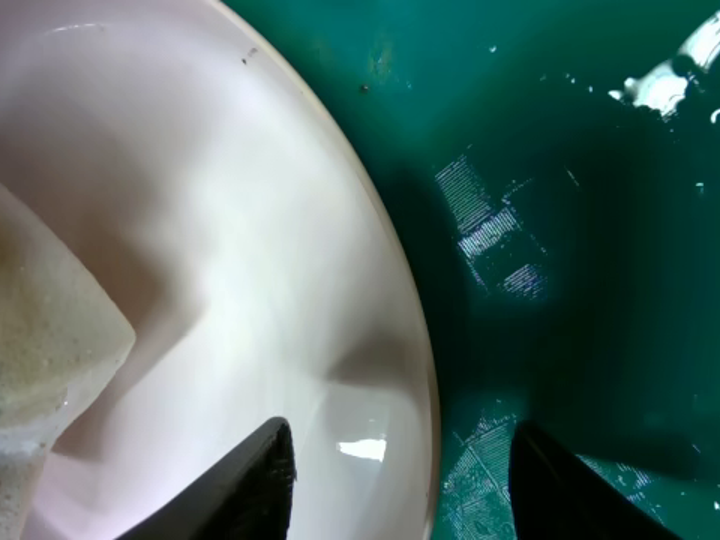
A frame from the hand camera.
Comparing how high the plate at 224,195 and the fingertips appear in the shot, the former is higher.
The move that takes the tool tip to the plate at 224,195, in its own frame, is 4.2 centimetres to the left, 3.9 centimetres up and 4.0 centimetres forward.
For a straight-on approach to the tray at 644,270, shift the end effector 4.5 centimetres to the right and 3.3 centimetres up.
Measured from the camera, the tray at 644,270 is 9.0 centimetres away.
